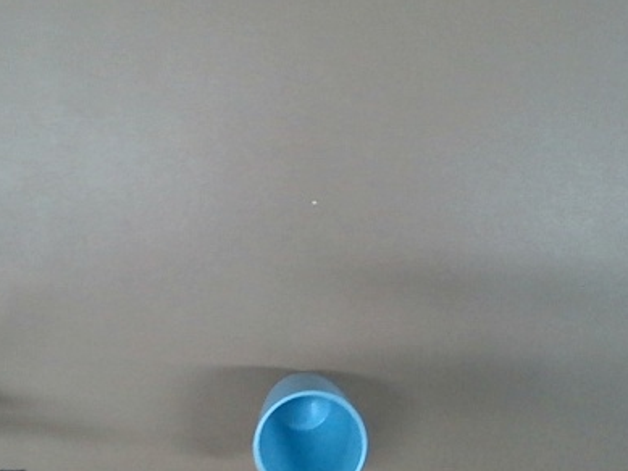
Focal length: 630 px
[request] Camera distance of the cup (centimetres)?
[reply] 51.6cm
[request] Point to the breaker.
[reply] can't see any breaker
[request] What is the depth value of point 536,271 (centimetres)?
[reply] 54.7cm
